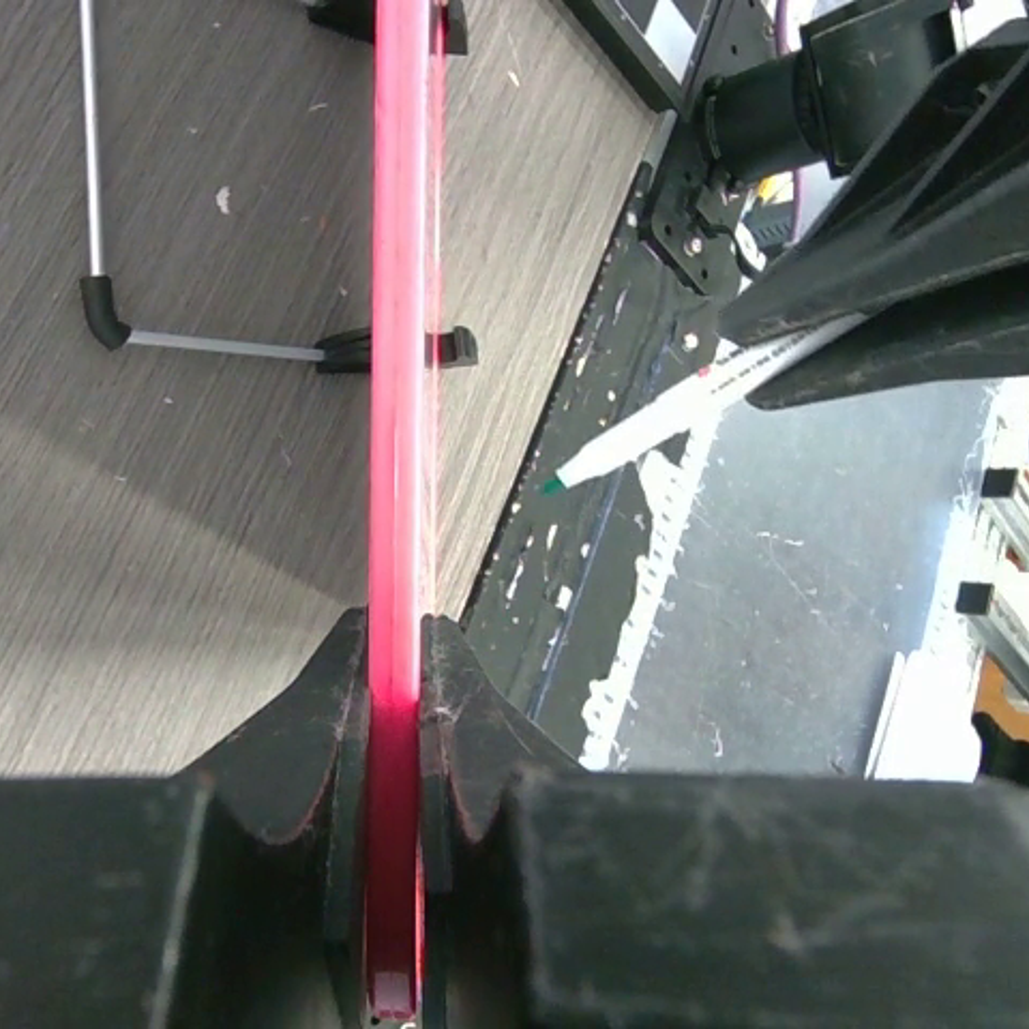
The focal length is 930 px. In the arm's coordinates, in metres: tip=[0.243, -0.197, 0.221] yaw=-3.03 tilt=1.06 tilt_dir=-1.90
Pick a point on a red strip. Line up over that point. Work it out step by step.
Red strip: at (404, 290)
Where the gripper would land: (27, 590)
Offset right in the image ≈ -0.025 m (measured in the arm's xy plane; from this camera angle, the point appears right of the landing spot)
Offset up in the image ≈ 0.042 m
Image right, in the arm's axes = (cos(yaw), sin(yaw)) = (cos(-3.03), sin(-3.03)) = (-0.994, -0.111)
Image up, in the arm's axes = (-sin(yaw), cos(yaw)) = (0.111, -0.994)
Move = offset right · image right + offset up · image up = -0.025 · (-0.994, -0.111) + 0.042 · (0.111, -0.994) = (0.030, -0.039) m
Goal = tip + move = (0.243, -0.197) + (0.030, -0.039) = (0.273, -0.236) m
Length of the move = √(0.030² + (-0.039)²) = 0.049 m
Lined up before the move (within 0.02 m)? 0.049 ≥ 0.02, so no
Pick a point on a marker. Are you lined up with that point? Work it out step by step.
Marker: at (725, 380)
Where the gripper would land: (27, 590)
Offset right in the image ≈ 0.096 m
Offset up in the image ≈ 0.052 m
Image right, in the arm's axes = (cos(yaw), sin(yaw)) = (cos(-3.03), sin(-3.03)) = (-0.994, -0.111)
Image up, in the arm's axes = (-sin(yaw), cos(yaw)) = (0.111, -0.994)
Move = offset right · image right + offset up · image up = 0.096 · (-0.994, -0.111) + 0.052 · (0.111, -0.994) = (-0.090, -0.062) m
Goal = tip + move = (0.243, -0.197) + (-0.090, -0.062) = (0.153, -0.259) m
Length of the move = √((-0.090)² + (-0.062)²) = 0.109 m
Lined up (within 0.02 m)? 0.109 ≥ 0.02, so no
